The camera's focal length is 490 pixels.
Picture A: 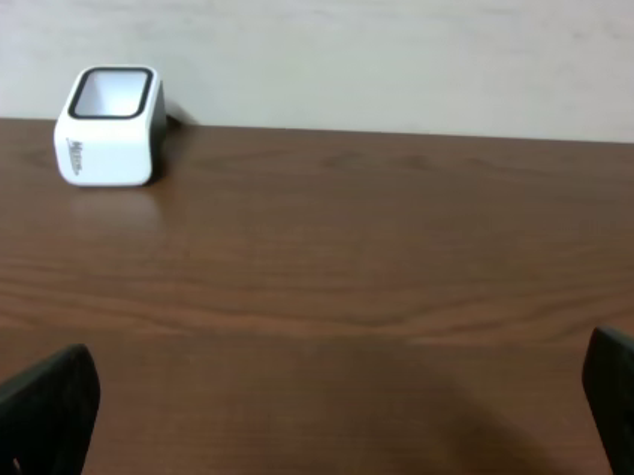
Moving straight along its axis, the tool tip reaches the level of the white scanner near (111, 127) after 36 centimetres.
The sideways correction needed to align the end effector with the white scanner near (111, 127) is 20 centimetres left.
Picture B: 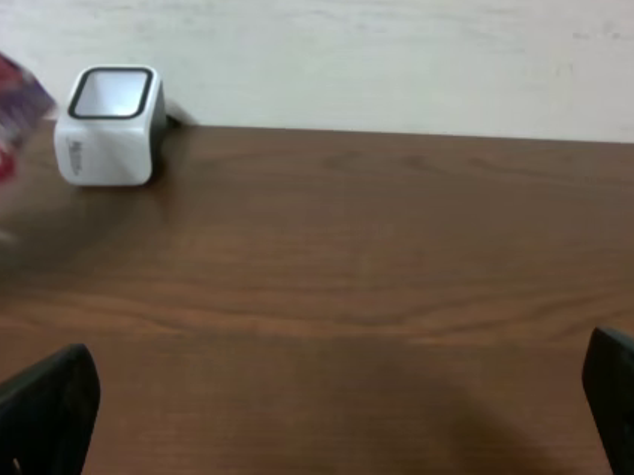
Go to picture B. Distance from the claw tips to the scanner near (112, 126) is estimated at 42 centimetres.
